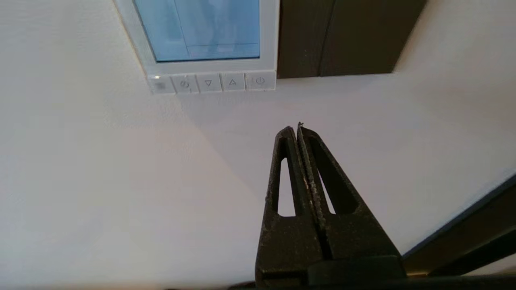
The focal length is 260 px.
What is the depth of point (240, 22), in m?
0.138
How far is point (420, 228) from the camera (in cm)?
44.1
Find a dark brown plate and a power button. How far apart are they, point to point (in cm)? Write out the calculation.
Dark brown plate: pixel (346, 36), depth: about 15.2 cm
Power button: pixel (260, 81), depth: about 16.6 cm
Offset in the image plane: about 5.6 cm
Depth offset = 16.6 - 15.2 = 1.4 cm
Straight-line distance = sqrt(offset in the image plane^2 + depth offset^2) = sqrt(5.6^2 + 1.4^2) = 5.8 cm
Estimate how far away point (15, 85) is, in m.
0.184
